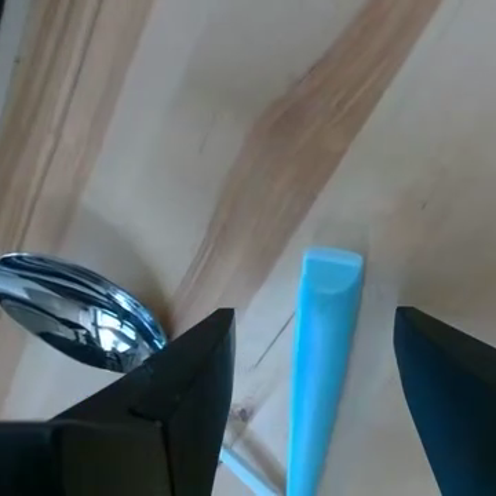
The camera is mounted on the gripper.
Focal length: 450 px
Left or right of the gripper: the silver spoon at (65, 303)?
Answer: Relative to the end effector, the silver spoon at (65, 303) falls on the left.
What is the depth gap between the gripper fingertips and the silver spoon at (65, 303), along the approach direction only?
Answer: The silver spoon at (65, 303) lies ahead of the gripper tips, along the gripper axis, by 12mm.
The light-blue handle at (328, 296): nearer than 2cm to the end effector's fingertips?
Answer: Yep.
